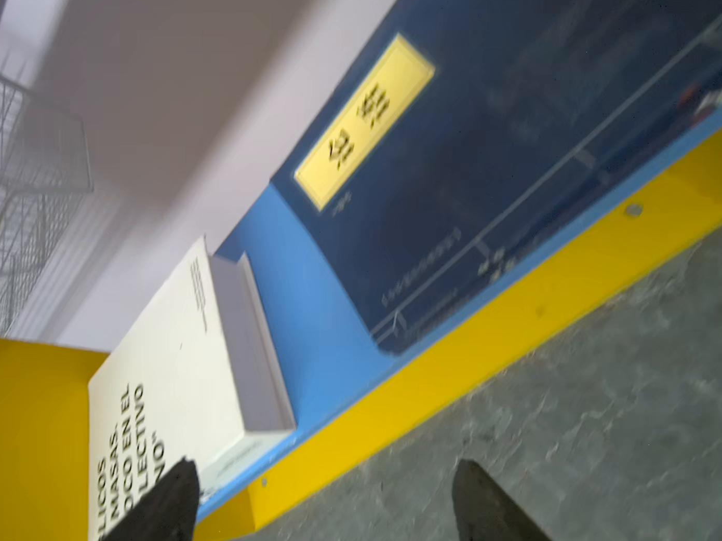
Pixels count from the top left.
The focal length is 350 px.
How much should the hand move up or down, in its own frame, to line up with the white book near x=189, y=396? 8.4 cm down
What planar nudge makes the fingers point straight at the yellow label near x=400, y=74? 4.3 cm right and 9.5 cm up
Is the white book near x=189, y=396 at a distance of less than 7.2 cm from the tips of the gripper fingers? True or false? false
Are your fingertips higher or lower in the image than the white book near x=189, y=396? lower
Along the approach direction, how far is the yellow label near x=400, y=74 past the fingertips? about 15.0 cm
